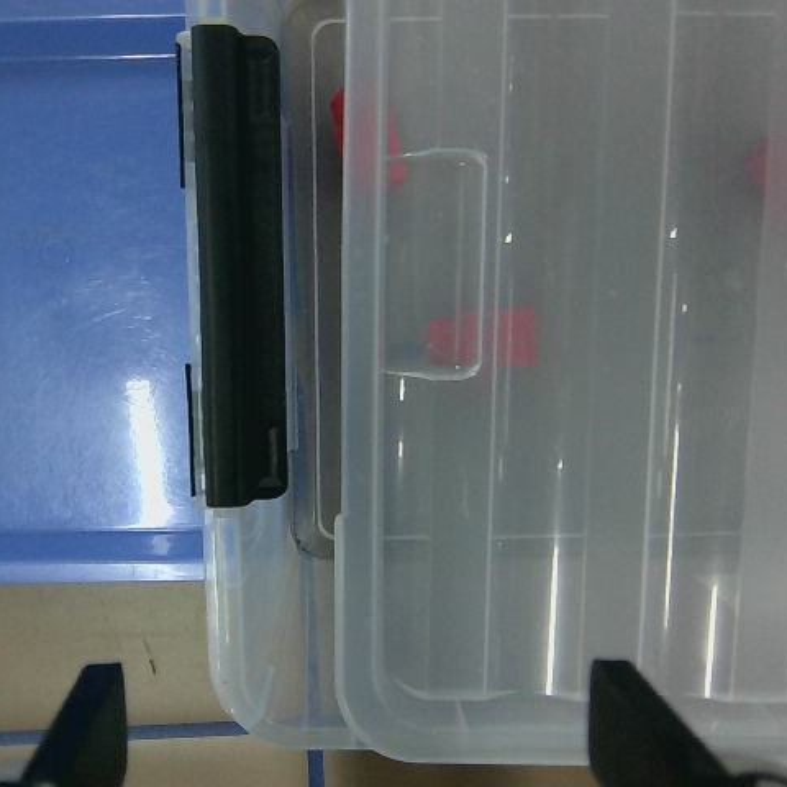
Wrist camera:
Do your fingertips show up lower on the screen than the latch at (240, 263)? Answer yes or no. yes
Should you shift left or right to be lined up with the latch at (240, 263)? left
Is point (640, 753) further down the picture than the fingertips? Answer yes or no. yes
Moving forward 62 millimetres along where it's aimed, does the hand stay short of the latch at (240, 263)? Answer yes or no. yes
